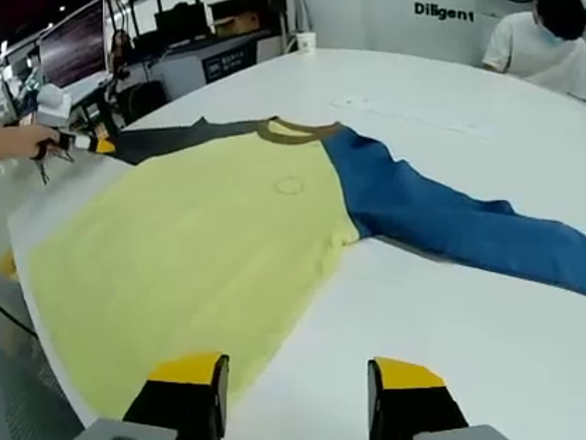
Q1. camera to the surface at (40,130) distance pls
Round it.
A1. 37cm

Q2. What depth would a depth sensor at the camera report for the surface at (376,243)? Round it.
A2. 26cm

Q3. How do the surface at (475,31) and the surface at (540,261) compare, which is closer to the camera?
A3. The surface at (540,261)

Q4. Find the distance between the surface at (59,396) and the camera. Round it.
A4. 16cm

